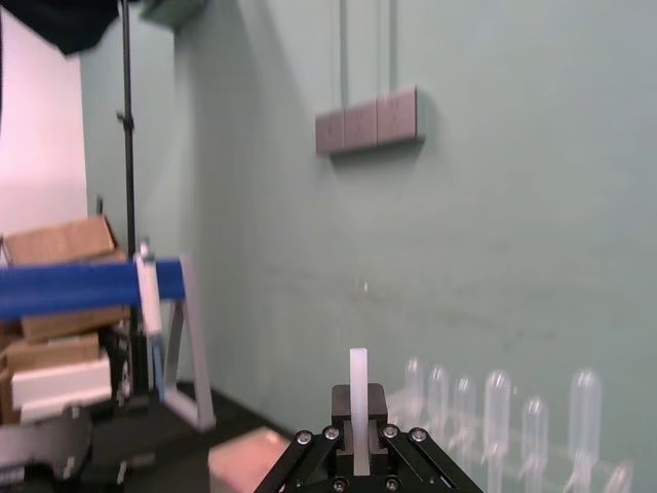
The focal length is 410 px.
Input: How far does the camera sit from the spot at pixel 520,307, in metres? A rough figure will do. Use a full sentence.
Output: The spot at pixel 520,307 has a depth from the camera of 0.64m.
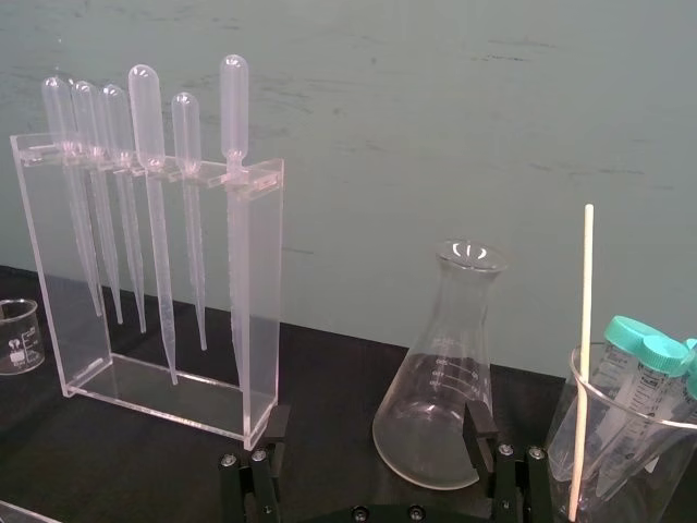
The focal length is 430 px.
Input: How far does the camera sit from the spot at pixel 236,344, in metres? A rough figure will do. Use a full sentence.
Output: The spot at pixel 236,344 has a depth from the camera of 0.28m.
